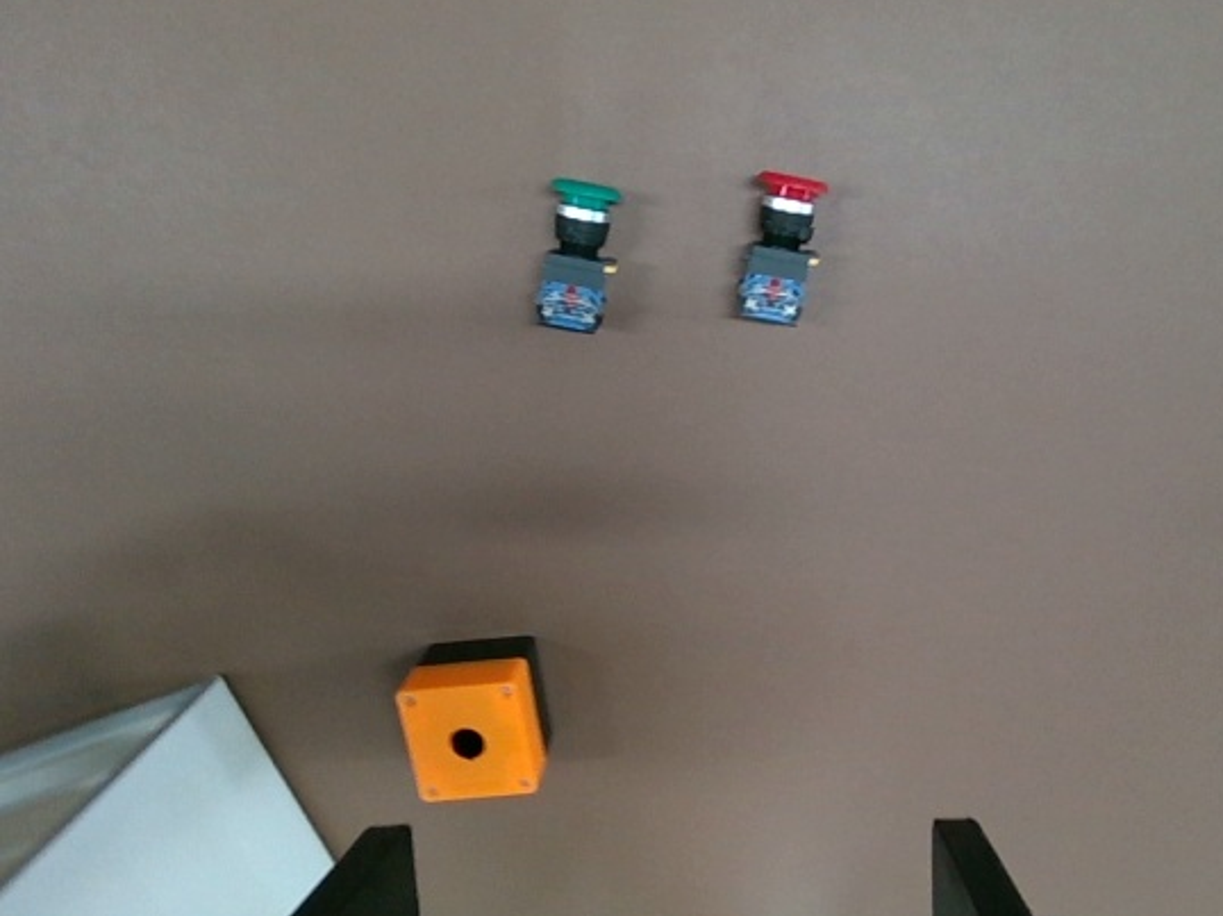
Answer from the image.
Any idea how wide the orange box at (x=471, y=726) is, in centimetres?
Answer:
8.1 centimetres
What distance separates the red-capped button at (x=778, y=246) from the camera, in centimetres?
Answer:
48.0 centimetres
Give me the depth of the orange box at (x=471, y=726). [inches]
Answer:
20.7 inches
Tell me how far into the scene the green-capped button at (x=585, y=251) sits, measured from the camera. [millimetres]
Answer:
484 millimetres
